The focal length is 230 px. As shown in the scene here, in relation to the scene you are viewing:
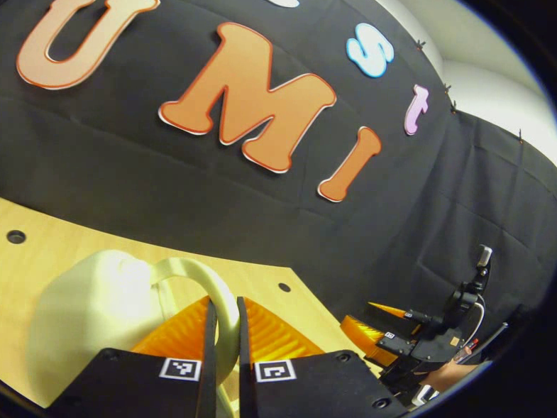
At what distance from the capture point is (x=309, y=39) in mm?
433

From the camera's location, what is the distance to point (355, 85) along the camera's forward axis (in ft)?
1.868

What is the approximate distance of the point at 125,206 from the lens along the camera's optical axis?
1.639ft

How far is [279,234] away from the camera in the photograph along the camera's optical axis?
794 mm

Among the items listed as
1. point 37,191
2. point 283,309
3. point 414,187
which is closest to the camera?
point 37,191

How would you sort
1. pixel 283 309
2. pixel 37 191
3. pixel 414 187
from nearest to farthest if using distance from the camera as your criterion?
1. pixel 37 191
2. pixel 283 309
3. pixel 414 187

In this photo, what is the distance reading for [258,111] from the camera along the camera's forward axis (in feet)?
1.632

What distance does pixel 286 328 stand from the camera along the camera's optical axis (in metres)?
0.107

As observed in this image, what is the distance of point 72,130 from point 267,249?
75.3cm

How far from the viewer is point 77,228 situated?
457mm

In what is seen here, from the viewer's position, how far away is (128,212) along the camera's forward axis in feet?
1.686

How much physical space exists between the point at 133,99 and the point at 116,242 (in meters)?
0.463

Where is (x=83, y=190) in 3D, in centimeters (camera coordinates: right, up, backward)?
(-48.7, 4.8, -40.9)

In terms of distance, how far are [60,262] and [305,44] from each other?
0.892m

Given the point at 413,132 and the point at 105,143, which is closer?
the point at 105,143

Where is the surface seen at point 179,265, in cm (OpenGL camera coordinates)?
(-7.1, -4.9, -14.9)

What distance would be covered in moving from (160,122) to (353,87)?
1.839ft

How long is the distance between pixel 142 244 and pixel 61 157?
0.387 m

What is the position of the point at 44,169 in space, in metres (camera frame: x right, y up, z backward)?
(-0.561, 0.104, -0.314)

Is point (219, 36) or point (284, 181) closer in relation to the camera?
point (219, 36)

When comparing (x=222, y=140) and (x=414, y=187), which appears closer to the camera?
(x=222, y=140)

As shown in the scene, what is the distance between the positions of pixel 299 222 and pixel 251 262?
25.3cm

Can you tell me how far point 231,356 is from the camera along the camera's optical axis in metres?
0.099
